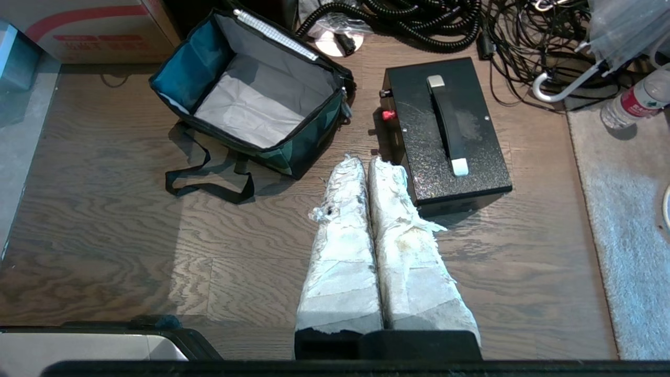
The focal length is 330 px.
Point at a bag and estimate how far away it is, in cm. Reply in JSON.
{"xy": [254, 89], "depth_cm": 75.9}
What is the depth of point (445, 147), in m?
0.561
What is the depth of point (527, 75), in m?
0.753
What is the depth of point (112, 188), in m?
0.708
